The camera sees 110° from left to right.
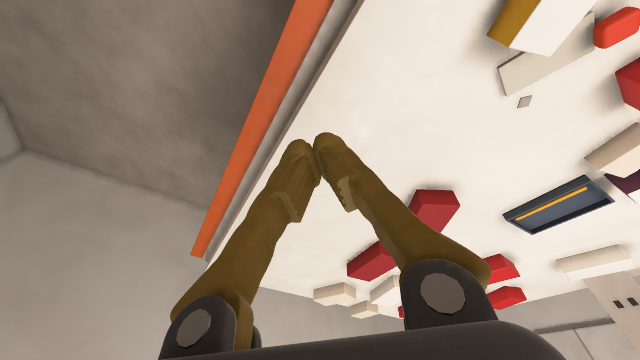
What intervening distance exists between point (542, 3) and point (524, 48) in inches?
1.77

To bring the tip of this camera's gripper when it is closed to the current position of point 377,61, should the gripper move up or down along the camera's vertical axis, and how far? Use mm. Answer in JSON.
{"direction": "up", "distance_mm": 169}

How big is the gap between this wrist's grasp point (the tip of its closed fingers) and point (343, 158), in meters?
0.032

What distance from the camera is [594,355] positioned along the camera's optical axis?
1305 mm

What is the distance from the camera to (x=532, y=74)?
0.349m

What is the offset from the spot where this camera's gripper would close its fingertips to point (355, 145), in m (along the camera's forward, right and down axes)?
(0.329, 0.075, -0.056)

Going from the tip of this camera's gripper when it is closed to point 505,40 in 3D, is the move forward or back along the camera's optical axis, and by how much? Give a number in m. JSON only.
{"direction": "forward", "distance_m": 0.150}

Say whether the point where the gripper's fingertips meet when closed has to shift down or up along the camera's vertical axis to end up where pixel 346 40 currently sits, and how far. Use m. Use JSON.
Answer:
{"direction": "up", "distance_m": 0.190}

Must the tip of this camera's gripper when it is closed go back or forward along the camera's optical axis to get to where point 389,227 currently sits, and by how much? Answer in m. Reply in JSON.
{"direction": "back", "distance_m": 0.062}

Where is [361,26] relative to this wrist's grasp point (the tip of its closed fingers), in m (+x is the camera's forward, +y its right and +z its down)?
(0.183, 0.060, -0.201)

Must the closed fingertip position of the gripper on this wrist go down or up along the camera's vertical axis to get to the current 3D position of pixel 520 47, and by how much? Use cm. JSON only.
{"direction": "up", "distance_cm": 14.9}

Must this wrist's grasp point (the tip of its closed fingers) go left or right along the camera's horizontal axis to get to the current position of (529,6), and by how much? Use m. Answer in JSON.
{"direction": "right", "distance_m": 0.241}

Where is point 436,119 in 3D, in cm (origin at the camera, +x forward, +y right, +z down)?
(41.7, 21.5, -11.2)

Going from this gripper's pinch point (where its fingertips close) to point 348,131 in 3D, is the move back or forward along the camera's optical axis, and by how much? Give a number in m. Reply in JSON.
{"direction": "forward", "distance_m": 0.306}

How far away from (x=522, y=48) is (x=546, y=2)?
4.5 cm

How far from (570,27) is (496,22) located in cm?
7.6

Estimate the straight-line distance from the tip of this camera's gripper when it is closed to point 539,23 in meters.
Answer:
0.329

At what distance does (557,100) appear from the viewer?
0.385 meters

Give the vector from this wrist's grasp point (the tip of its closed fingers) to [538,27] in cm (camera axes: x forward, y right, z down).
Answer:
(12.8, 25.6, -16.3)

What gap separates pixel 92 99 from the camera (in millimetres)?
1328
